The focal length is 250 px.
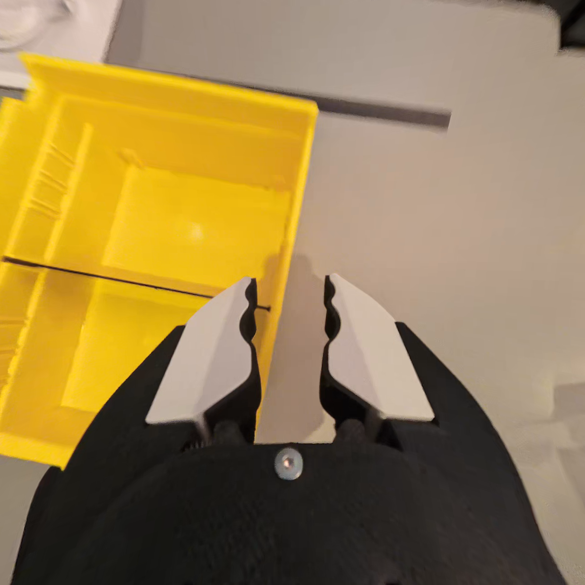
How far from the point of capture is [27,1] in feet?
0.927

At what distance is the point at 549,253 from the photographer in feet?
0.859

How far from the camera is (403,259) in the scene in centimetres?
26.1

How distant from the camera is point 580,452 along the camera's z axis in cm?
26.6

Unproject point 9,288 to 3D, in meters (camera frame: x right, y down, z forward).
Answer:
(-0.205, -0.003, 0.177)

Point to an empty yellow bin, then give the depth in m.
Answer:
[294, 202], 0.163 m

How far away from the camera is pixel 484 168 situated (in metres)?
0.273

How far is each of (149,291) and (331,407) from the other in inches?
9.26

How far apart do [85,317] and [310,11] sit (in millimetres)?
432

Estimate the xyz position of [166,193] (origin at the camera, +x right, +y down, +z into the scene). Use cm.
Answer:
(-13.2, -10.4, 25.7)

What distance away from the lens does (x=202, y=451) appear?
0.171 feet

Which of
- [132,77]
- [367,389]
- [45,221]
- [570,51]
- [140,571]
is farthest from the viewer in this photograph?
[570,51]

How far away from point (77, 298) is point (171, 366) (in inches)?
8.90

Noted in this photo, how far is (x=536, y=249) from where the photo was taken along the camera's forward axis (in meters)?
0.262

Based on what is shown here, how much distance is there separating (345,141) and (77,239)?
28.6 cm

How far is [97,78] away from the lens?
0.172 meters

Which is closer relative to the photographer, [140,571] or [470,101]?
[140,571]

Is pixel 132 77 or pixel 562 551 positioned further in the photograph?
pixel 562 551
